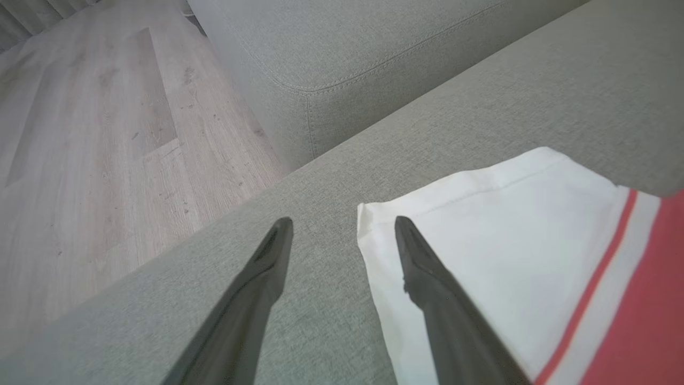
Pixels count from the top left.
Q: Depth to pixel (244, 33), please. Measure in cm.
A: Close to 42cm.
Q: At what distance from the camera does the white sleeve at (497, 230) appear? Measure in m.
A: It's roughly 0.14m from the lens.
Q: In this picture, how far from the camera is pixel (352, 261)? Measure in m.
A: About 0.15m from the camera.
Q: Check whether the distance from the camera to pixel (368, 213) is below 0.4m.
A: Yes
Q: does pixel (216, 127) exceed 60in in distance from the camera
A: No
